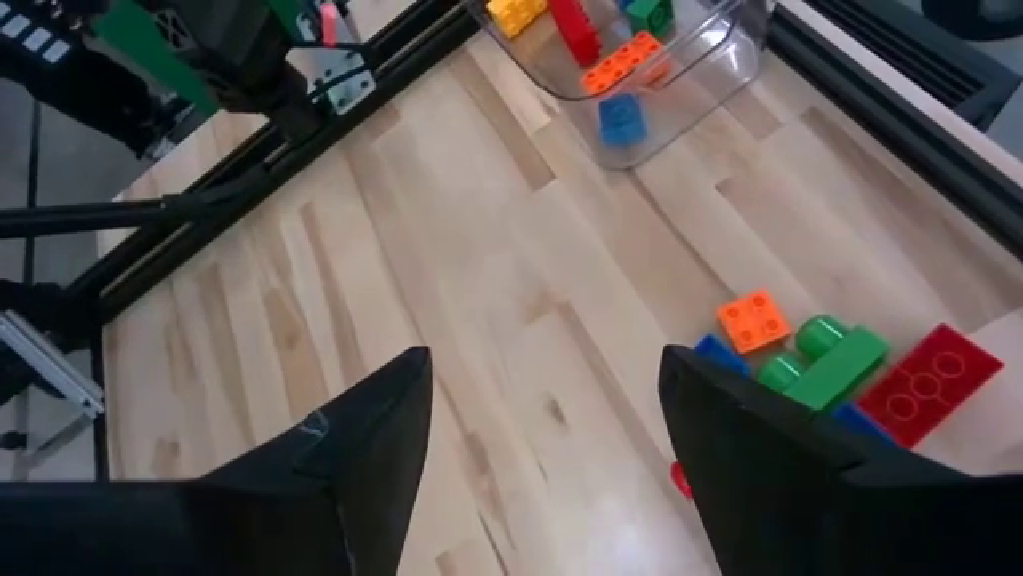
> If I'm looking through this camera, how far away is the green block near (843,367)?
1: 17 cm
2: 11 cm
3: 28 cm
3: 28 cm
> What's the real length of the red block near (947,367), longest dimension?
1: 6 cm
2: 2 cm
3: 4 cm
1: 6 cm
